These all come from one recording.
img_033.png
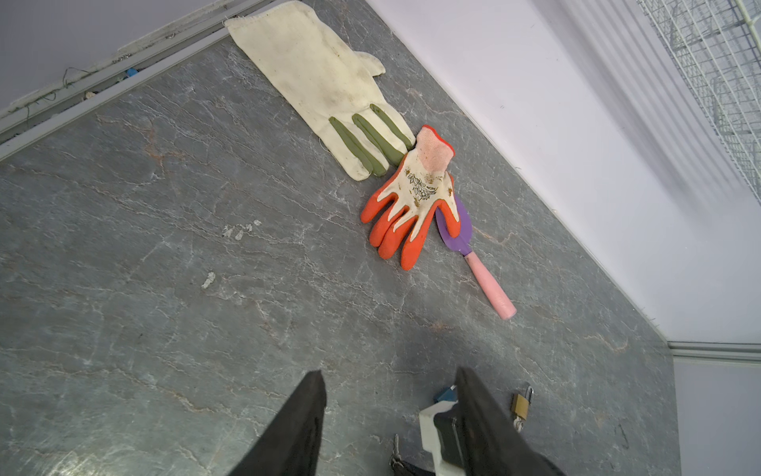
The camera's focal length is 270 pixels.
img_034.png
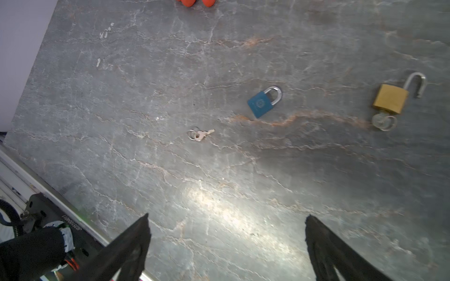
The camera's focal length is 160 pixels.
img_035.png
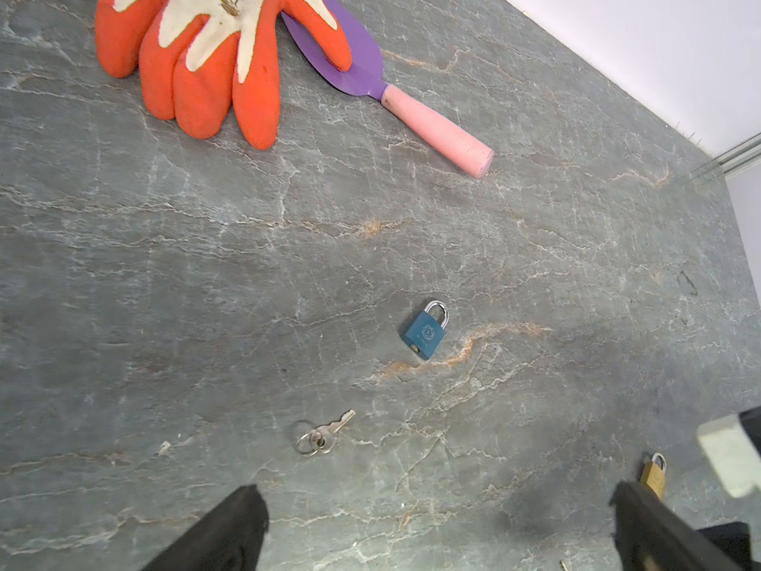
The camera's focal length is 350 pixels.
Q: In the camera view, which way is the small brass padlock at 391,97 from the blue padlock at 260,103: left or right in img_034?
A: right
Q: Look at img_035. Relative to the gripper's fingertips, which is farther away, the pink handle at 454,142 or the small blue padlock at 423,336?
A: the pink handle
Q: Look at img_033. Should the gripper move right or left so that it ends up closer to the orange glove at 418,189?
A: right
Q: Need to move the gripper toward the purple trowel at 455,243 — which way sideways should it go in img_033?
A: right
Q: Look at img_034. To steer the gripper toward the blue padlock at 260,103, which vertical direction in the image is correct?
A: up
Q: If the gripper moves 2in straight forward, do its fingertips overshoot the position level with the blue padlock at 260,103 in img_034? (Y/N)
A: N
